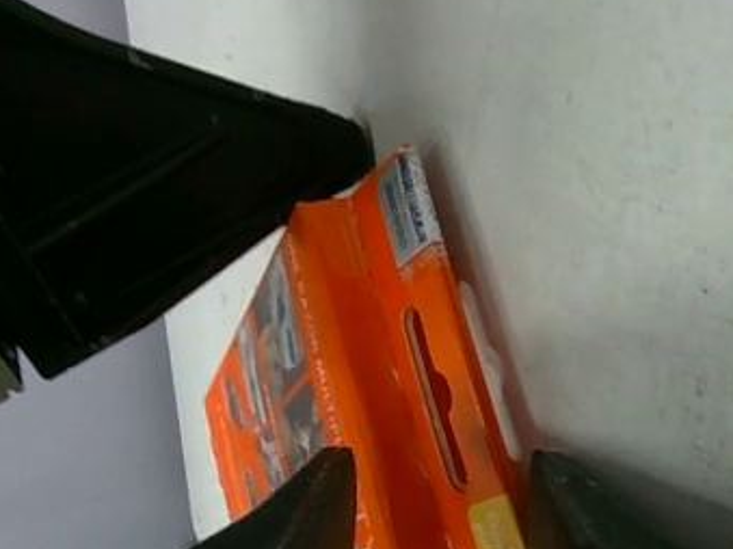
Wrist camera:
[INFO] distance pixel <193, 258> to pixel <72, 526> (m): 0.53
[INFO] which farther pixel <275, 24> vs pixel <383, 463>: pixel <275, 24>
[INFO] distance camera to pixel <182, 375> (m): 0.55
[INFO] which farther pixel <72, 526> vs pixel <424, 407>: pixel <72, 526>
